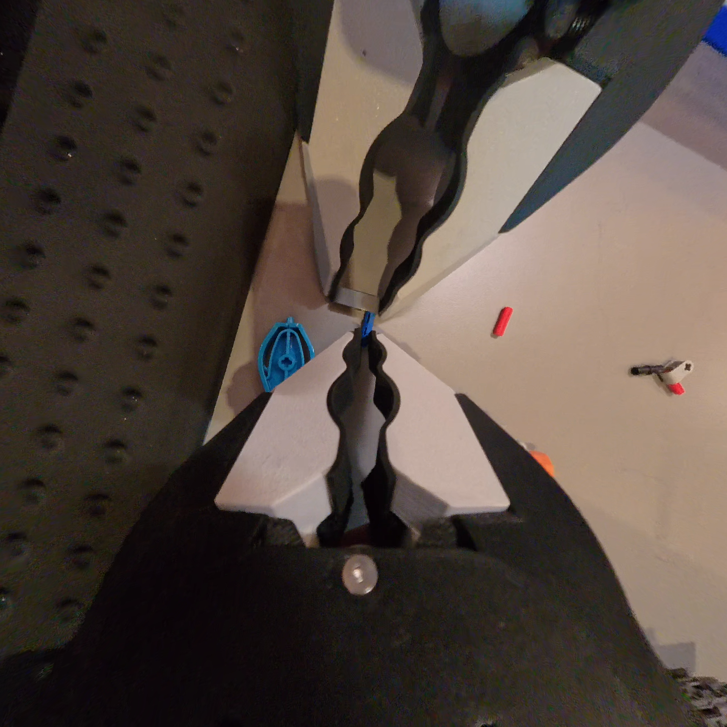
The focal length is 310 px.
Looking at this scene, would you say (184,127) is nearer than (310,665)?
No

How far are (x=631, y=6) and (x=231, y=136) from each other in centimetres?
12.9

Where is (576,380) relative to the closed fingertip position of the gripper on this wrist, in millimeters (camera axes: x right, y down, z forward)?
(120, 25, 20)

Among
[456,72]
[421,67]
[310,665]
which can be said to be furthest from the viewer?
[456,72]

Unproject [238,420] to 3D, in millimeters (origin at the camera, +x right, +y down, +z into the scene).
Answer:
(-34, 16, 83)

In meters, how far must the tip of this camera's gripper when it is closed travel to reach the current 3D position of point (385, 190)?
0.074

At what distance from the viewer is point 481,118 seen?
0.273 ft

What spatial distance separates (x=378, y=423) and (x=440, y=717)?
12.2 cm

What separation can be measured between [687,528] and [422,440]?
8.88 inches

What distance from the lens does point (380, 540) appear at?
15.4 cm

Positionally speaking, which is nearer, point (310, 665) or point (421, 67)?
point (310, 665)

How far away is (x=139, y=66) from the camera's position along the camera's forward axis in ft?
0.393

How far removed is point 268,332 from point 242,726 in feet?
0.429

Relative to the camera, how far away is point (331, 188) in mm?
102

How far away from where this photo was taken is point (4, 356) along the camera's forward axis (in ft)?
0.380

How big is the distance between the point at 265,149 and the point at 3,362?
13.3 centimetres

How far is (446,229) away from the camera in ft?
0.349

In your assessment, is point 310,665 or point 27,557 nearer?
point 310,665

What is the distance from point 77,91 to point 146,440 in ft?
0.451

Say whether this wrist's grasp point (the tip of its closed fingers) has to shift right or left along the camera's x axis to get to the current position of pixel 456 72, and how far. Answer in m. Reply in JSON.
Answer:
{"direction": "right", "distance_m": 0.032}

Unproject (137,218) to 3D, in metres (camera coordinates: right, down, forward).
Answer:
(-0.090, -0.058, 0.121)

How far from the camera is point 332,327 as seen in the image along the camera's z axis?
6.05 inches

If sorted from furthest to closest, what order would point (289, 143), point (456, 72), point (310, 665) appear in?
point (289, 143) > point (456, 72) > point (310, 665)

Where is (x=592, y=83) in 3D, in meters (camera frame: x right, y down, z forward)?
(0.056, -0.069, 0.075)

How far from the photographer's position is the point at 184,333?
126mm

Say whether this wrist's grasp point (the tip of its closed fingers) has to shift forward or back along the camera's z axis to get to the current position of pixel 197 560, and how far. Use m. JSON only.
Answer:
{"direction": "back", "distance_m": 0.098}

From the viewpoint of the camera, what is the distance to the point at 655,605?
0.184 m
